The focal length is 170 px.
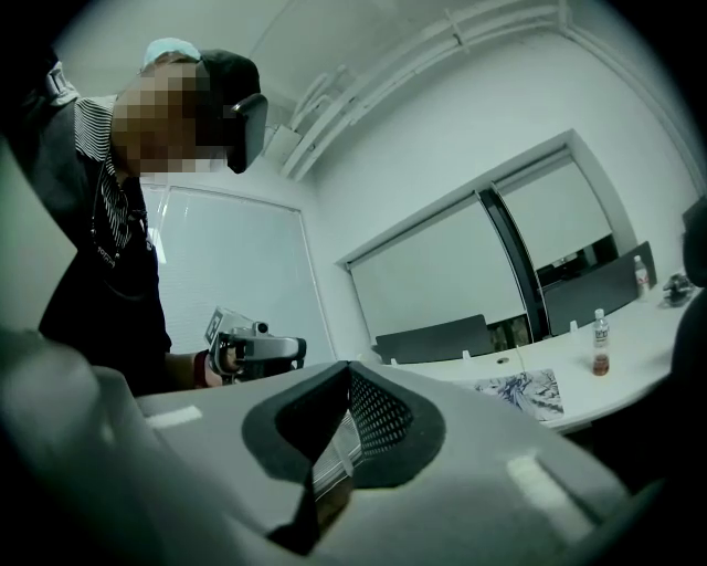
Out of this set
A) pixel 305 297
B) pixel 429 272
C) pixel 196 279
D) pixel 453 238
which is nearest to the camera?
pixel 196 279

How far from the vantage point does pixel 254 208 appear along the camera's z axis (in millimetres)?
1219

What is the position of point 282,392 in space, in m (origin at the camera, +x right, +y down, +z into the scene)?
(-0.032, 0.053, 0.067)

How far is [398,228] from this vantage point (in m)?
1.238

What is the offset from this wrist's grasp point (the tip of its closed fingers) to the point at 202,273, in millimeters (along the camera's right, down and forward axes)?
(-909, -98, 728)

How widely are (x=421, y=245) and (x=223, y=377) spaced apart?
1.310 meters

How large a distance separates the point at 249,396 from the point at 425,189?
129.1 cm

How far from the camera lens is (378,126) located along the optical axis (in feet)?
4.000

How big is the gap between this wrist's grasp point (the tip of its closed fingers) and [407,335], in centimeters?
114.7

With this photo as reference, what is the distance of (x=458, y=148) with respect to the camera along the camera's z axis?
81.5cm

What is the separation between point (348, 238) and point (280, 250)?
60.9cm

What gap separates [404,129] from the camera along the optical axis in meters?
1.056

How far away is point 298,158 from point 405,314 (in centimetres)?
175.7

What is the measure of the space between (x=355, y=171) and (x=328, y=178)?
0.403 meters

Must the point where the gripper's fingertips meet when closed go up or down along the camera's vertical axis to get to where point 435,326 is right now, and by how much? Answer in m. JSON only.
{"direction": "down", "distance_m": 0.240}

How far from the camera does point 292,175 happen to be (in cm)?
161.6

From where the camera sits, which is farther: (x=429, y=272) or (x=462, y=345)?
(x=429, y=272)

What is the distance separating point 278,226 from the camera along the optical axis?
1.339 m

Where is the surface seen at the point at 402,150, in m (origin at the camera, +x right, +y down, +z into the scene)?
(0.413, -1.031, 1.093)

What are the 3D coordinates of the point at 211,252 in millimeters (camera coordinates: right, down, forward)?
(-917, -187, 906)

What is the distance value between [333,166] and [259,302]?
159.2cm

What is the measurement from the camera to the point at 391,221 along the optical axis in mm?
1197

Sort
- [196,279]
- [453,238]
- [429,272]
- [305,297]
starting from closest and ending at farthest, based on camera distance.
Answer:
[196,279], [453,238], [429,272], [305,297]

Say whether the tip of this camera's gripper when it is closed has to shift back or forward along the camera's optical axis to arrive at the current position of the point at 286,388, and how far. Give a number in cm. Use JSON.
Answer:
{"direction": "back", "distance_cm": 3.6}

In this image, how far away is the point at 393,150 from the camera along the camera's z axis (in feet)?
3.746

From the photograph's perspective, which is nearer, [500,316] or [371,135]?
[500,316]

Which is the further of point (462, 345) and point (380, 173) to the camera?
point (380, 173)
